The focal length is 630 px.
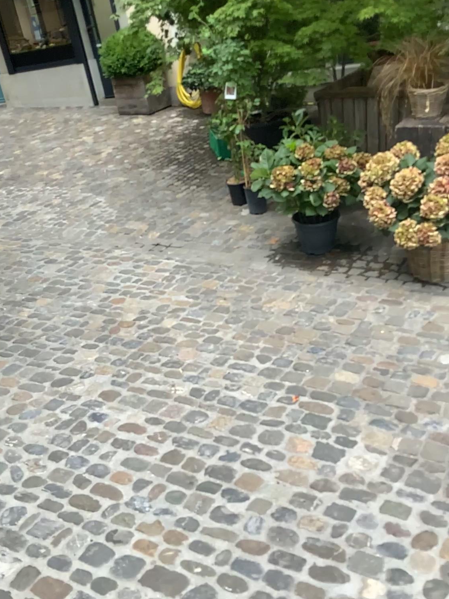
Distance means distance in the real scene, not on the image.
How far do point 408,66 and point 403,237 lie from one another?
1.19 m

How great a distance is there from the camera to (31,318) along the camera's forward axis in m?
3.78

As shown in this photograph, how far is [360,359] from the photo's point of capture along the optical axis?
287 cm

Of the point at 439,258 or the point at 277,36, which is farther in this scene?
the point at 277,36

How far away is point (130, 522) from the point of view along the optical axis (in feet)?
7.02

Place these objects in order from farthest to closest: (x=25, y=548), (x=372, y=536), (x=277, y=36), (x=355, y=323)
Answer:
1. (x=277, y=36)
2. (x=355, y=323)
3. (x=25, y=548)
4. (x=372, y=536)

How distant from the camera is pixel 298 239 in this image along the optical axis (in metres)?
4.11

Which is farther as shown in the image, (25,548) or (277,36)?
(277,36)

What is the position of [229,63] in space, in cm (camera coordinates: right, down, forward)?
(4, -176, 476)

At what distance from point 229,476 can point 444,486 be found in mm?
741

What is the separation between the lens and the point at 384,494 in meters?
2.10

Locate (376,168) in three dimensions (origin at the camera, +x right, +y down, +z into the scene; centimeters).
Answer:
(81, -70, 340)

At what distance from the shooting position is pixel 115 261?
4.45m

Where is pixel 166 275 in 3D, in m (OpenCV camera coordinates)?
(-0.37, -0.15, 4.10)

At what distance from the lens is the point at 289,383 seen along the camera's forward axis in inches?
109

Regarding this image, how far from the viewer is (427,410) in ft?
8.14

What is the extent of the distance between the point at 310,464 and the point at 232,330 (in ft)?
3.74

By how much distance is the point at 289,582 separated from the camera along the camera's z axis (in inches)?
72.2

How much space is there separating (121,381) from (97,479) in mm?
690

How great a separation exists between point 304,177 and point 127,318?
1.36 metres

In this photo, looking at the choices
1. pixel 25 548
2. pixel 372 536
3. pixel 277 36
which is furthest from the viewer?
pixel 277 36

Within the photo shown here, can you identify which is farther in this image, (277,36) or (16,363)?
(277,36)

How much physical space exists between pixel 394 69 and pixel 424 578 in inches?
118
